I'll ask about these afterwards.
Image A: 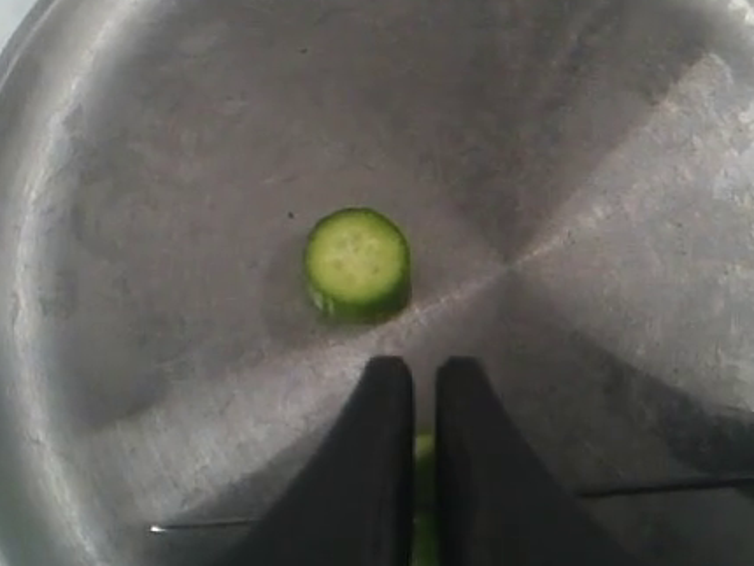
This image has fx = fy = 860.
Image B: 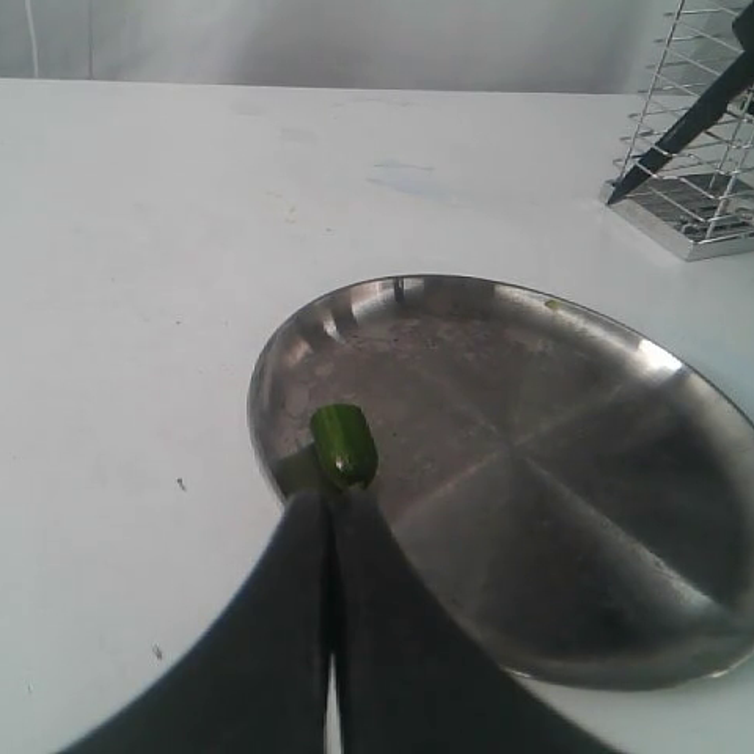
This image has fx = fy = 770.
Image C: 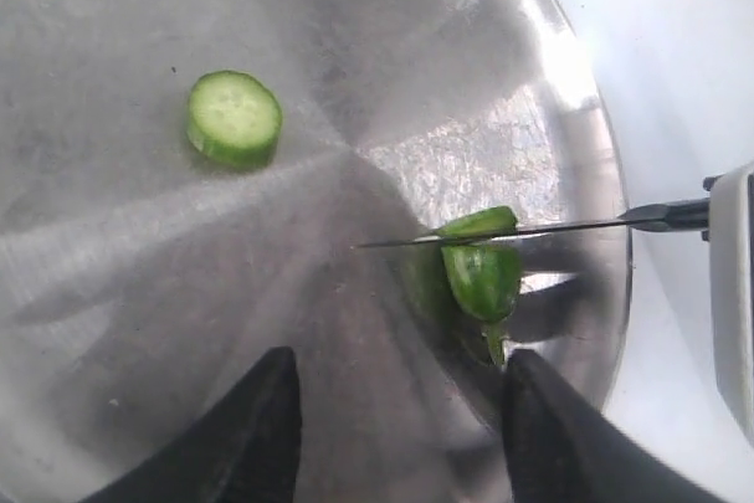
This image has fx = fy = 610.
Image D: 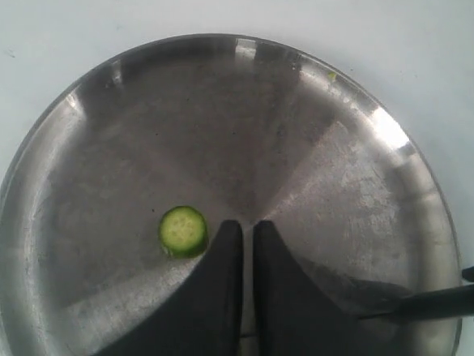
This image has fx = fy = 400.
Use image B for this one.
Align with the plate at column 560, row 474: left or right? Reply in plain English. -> Right, I think.
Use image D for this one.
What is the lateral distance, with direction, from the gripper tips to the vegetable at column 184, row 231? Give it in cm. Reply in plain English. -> 3.4 cm left, more or less.
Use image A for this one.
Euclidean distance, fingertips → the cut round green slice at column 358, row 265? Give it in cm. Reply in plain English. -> 8.6 cm, roughly.
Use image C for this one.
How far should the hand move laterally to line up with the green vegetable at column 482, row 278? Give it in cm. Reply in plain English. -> 2.5 cm right, roughly.
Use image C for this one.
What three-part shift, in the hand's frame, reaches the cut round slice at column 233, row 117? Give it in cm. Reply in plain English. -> To get to the cut round slice at column 233, row 117: 4.5 cm left, 4.3 cm up and 6.3 cm forward.
